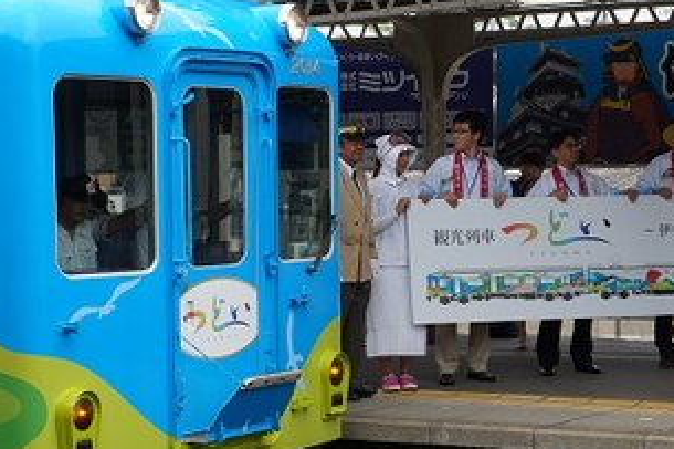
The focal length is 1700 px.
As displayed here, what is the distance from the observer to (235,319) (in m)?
7.54

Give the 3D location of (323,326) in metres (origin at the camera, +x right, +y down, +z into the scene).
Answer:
(-0.06, 0.49, 8.19)

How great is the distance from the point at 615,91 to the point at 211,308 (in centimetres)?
1041

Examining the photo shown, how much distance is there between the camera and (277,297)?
25.6 ft

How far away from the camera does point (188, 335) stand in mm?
7270

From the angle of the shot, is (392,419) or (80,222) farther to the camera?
(392,419)

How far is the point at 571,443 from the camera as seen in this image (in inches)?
333

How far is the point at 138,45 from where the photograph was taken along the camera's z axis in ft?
23.3

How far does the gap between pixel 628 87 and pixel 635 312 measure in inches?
251

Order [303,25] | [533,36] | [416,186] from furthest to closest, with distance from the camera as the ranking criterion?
[533,36], [416,186], [303,25]

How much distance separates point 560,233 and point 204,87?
402 cm

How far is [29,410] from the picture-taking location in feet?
21.8

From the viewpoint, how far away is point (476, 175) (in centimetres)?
1081

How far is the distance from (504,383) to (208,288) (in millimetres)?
3887

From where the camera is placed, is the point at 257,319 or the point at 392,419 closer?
the point at 257,319

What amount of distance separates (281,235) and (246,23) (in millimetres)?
987

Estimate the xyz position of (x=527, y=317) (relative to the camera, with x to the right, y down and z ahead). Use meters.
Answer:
(1.20, 0.59, 10.74)

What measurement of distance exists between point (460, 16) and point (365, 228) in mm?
6181

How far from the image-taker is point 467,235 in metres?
10.6

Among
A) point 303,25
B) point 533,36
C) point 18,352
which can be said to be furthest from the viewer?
point 533,36

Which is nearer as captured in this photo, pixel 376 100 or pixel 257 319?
pixel 257 319

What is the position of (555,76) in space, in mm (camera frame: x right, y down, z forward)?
(2251, -1522, 17562)

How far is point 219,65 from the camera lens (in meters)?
7.53
